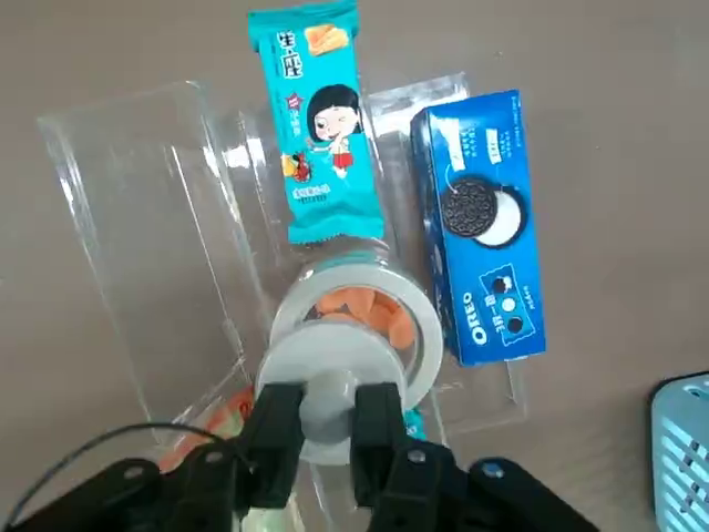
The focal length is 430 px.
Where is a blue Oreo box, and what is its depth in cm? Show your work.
Position in the image: (469, 149)
Endpoints: (463, 99), (493, 362)
Size in pixels = √((493 − 463)² + (362 − 99)²) = 265 px
True size ≈ 17.4 cm
Depth = focal length × true size ÷ size in pixels = 430 × 17.4 ÷ 265 = 28.2 cm
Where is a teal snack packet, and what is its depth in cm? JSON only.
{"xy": [304, 43], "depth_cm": 21.6}
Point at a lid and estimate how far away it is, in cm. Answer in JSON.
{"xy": [336, 357], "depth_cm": 14.8}
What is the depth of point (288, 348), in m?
0.147
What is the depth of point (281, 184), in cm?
34.9
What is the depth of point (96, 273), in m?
0.354
